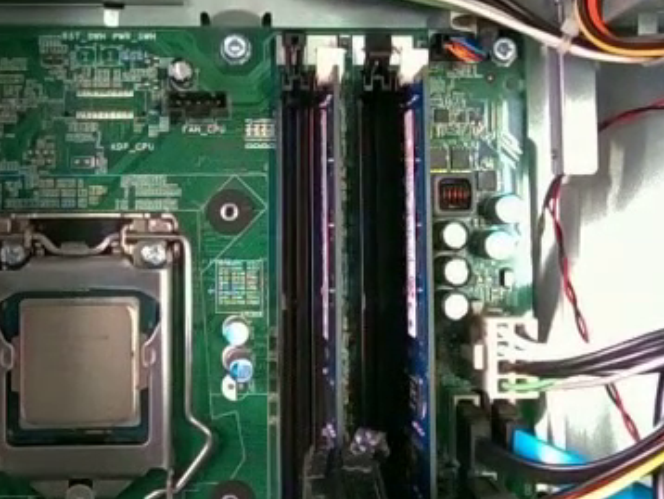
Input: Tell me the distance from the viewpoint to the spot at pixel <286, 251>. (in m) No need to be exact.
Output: 0.19 meters
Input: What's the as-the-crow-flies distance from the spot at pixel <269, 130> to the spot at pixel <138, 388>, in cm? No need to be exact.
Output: 7 centimeters
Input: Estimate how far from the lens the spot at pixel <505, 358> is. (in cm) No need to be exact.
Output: 17 centimeters
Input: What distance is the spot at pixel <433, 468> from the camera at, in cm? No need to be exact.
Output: 17 centimeters
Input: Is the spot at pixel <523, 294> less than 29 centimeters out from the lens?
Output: yes
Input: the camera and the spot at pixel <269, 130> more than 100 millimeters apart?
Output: yes
